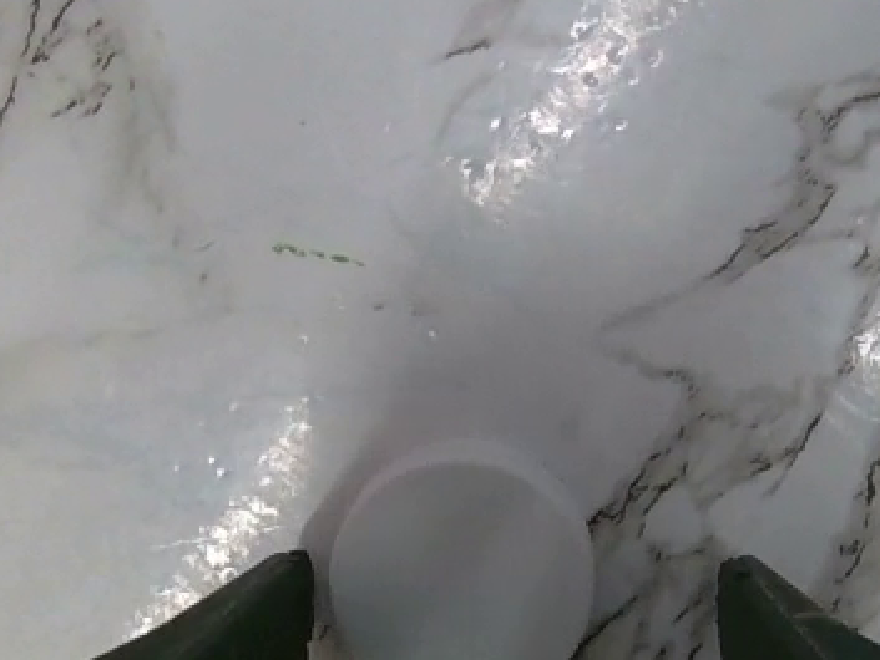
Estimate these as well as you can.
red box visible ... No.
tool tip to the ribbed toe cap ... Ribbed toe cap not found.
